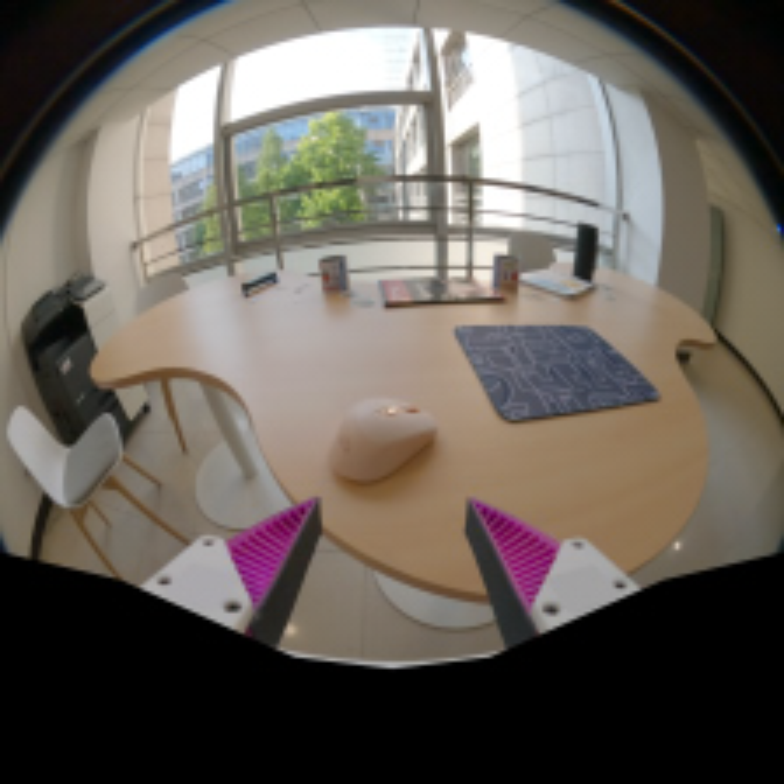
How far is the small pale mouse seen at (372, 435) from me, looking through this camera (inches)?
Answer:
10.5 inches
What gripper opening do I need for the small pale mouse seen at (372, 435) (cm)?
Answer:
6.8 centimeters
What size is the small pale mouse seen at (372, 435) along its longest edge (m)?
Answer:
0.095 meters
